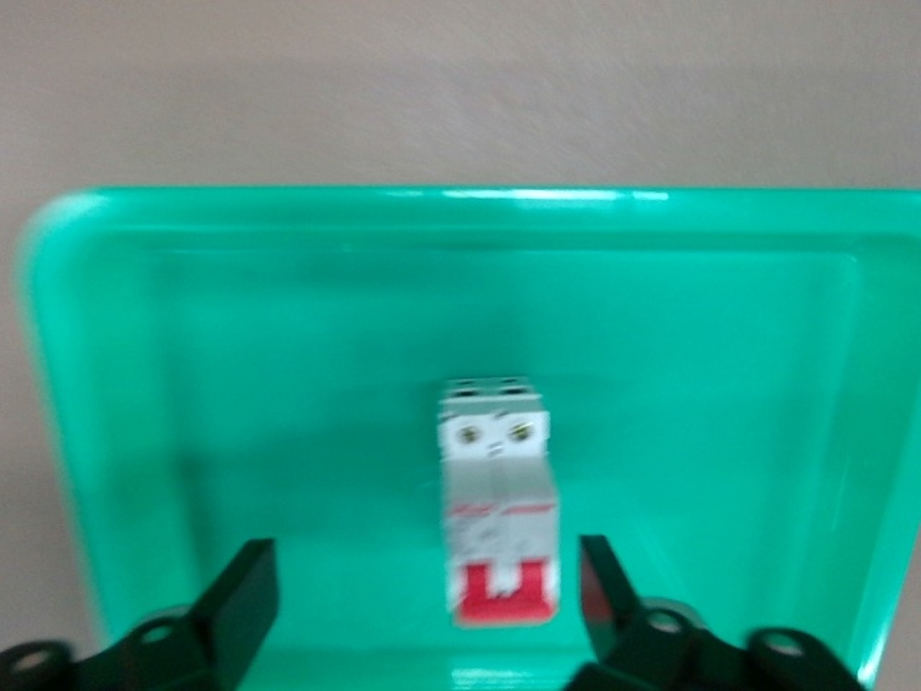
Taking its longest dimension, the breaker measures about 9cm.
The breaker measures 4cm across.
